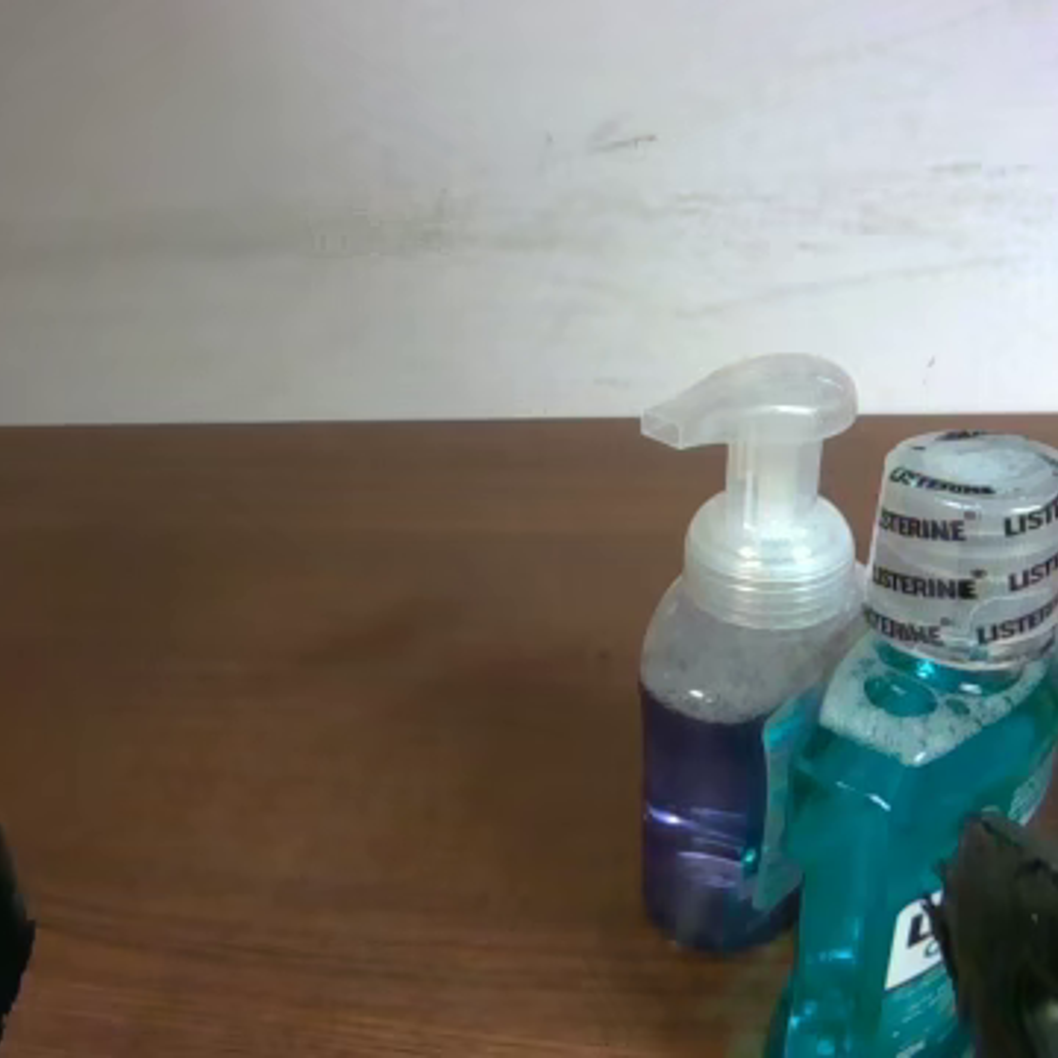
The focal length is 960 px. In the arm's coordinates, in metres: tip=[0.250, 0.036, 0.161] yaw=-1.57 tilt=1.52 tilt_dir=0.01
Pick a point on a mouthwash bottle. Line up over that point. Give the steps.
Mouthwash bottle: pixel (930, 750)
Where the gripper would land: below the image
Error right in the image ≈ 0.072 m
Error up in the image ≈ 0.057 m
Image right, in the arm's axes = (cos(yaw), sin(yaw)) = (cos(-1.57), sin(-1.57)) = (0.001, -1.000)
Image up, in the arm's axes = (-sin(yaw), cos(yaw)) = (1.000, 0.001)
Move = error right × image right + error up × image up = 0.072 × (0.001, -1.000) + 0.057 × (1.000, 0.001) = (0.057, -0.072) m
Target = tip + move = (0.250, 0.036) + (0.057, -0.072) = (0.307, -0.036) m
Distance to move = √(0.057² + (-0.072)²) = 0.092 m
Lined up to begin with (within 0.02 m)? 0.092 ≥ 0.02, so no
